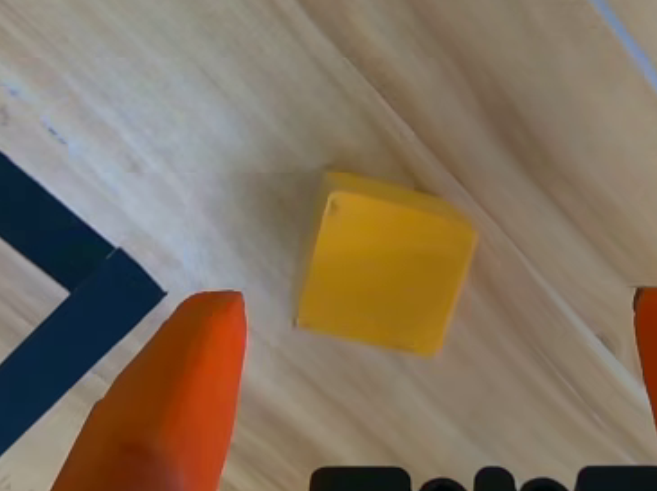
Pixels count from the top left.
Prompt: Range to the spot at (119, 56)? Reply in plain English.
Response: The z-distance from the camera to the spot at (119, 56) is 0.203 meters.

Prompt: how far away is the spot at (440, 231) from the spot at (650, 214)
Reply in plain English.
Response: The distance separating the spot at (650, 214) and the spot at (440, 231) is roughly 0.089 meters.

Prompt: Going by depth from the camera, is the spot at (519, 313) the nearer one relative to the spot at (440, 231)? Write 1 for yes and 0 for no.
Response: 0

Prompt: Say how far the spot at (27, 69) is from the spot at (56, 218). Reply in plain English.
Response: Measured point to point, the spot at (27, 69) and the spot at (56, 218) are 0.042 meters apart.

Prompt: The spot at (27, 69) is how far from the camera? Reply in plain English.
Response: The camera is separated from the spot at (27, 69) by 0.203 meters.

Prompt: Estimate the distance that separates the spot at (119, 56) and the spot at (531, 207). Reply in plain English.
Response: The spot at (119, 56) and the spot at (531, 207) sit about 0.129 meters from each other.

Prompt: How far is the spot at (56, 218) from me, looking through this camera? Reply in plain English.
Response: The distance between the lens and the spot at (56, 218) is 0.214 meters.

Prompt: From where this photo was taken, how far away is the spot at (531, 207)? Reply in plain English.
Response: The image puts the spot at (531, 207) at a depth of 0.219 meters.

